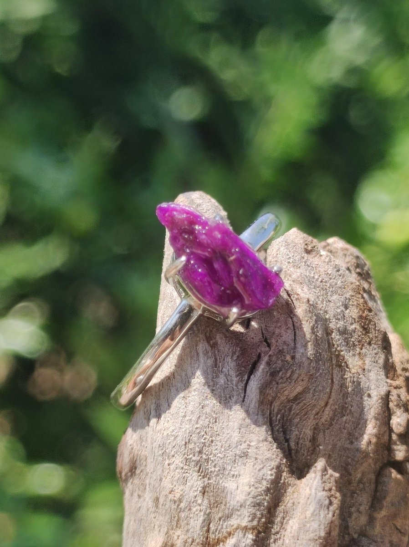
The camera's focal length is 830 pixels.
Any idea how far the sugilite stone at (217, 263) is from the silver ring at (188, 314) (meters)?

0.005 meters

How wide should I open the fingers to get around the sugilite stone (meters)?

0.006 meters

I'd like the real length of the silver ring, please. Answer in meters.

0.020 meters

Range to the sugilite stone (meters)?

0.066 meters

